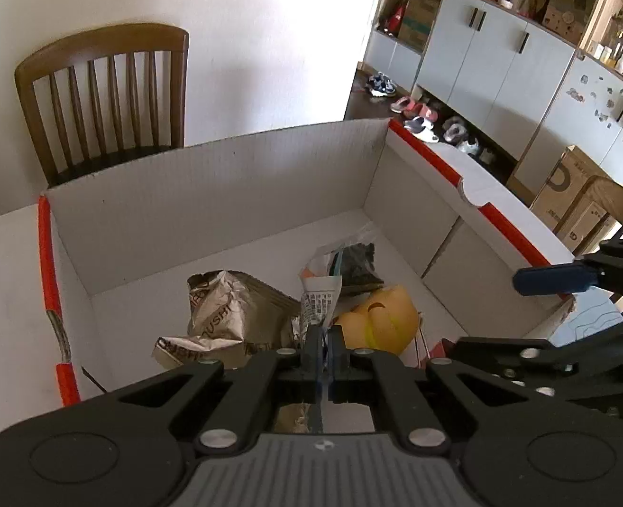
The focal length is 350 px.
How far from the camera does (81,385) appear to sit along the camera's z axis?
0.393 feet

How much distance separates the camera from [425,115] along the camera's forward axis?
86.35 inches

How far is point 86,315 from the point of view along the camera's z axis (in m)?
0.200

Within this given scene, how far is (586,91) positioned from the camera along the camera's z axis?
4.210ft

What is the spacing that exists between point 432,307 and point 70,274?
0.933ft

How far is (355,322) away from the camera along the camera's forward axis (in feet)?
0.745

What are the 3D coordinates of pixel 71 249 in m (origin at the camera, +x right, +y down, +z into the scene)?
(-0.163, -0.002, 0.202)

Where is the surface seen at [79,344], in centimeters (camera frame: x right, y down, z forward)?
(-11.7, 4.6, 14.7)

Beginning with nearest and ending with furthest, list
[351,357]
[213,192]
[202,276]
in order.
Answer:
1. [351,357]
2. [202,276]
3. [213,192]

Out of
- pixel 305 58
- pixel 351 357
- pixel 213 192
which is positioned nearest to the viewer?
pixel 351 357

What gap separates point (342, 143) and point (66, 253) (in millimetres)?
226

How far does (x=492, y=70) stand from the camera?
1746 mm

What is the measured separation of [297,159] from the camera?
0.877 feet

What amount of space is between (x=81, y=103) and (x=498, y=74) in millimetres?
2102

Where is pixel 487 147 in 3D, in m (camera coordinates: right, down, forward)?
(1.139, -0.689, 2.043)

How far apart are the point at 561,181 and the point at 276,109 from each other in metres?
1.398

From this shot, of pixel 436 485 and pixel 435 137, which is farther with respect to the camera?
pixel 435 137

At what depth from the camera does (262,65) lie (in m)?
0.954

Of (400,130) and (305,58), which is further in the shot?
(305,58)

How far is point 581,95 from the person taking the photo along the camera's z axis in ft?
4.329

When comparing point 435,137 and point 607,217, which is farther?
point 435,137

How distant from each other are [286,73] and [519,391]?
1.121 m

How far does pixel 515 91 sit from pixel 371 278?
2047 mm
